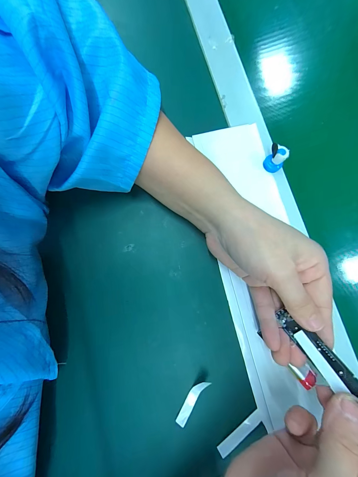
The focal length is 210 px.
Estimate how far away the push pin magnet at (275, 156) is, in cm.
21.3
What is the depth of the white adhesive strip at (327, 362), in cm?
14.9
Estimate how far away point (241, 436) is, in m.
0.176
